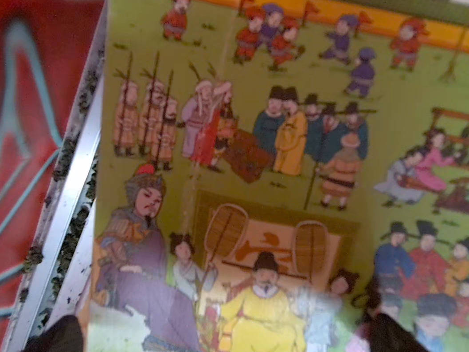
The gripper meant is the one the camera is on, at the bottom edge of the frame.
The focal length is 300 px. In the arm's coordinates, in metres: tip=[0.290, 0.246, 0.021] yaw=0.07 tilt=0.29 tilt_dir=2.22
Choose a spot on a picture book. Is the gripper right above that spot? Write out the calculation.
Picture book: at (298, 135)
Spot straight below the gripper: (223, 319)
Offset right in the image ≈ 0.021 m
Offset up in the image ≈ 0.058 m
Image right, in the arm's axes = (cos(yaw), sin(yaw)) = (cos(0.07), sin(0.07)) = (0.998, 0.070)
Image up, in the arm's axes = (-sin(yaw), cos(yaw)) = (-0.070, 0.998)
Move = offset right × image right + offset up × image up = 0.021 × (0.998, 0.070) + 0.058 × (-0.070, 0.998) = (0.017, 0.059) m
Target = tip + move = (0.290, 0.246) + (0.017, 0.059) = (0.307, 0.305) m
Length of the move = √(0.017² + 0.059²) = 0.061 m
Lined up (within 0.02 m)? 0.061 ≥ 0.02, so no
